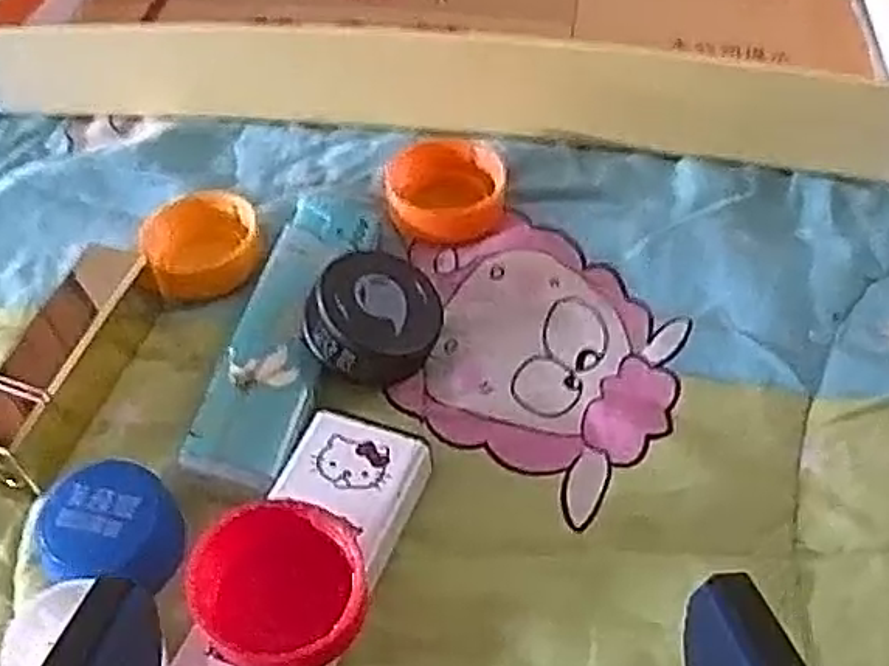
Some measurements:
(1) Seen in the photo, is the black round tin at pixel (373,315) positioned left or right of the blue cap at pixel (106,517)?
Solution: Right
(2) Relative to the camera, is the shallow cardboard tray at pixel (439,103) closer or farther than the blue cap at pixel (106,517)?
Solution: Farther
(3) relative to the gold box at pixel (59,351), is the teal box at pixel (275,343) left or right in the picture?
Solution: Right
